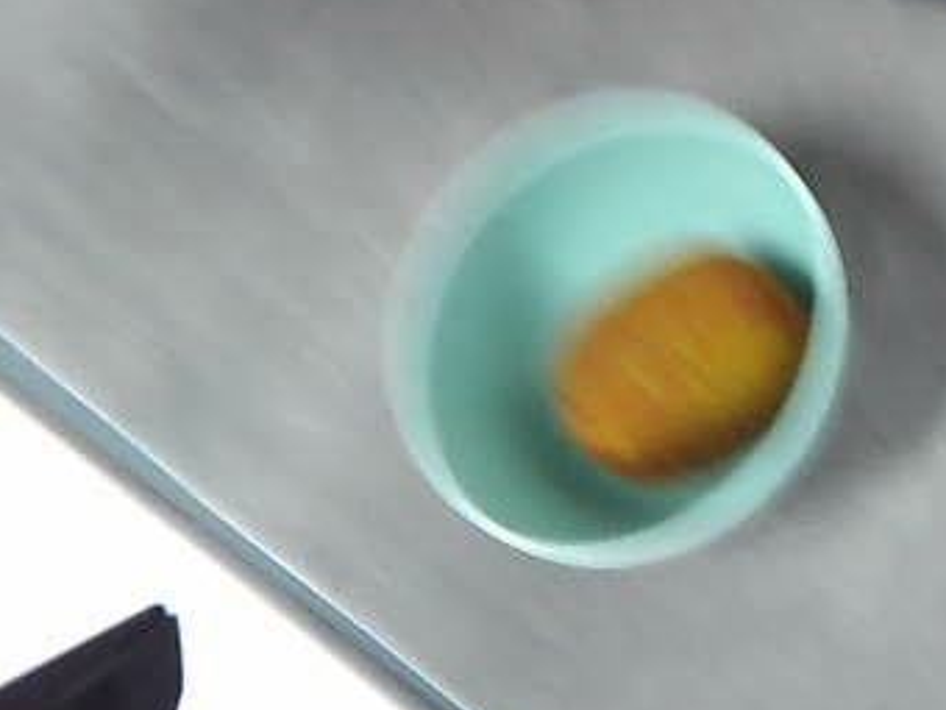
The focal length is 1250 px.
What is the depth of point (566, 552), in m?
0.303
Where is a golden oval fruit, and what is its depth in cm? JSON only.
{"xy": [683, 360], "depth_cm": 31.1}
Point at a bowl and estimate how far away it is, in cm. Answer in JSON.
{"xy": [477, 329], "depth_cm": 34.6}
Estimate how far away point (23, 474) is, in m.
0.453
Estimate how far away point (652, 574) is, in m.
0.349
